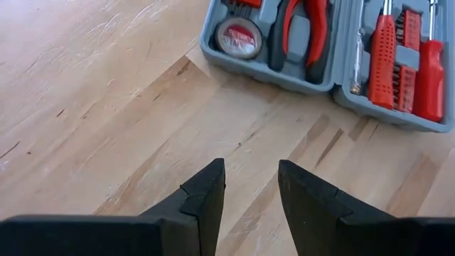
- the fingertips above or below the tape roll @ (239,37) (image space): Below.
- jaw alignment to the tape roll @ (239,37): 0.00 m to the left and 0.06 m up.
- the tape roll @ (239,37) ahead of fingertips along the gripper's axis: 0.12 m.
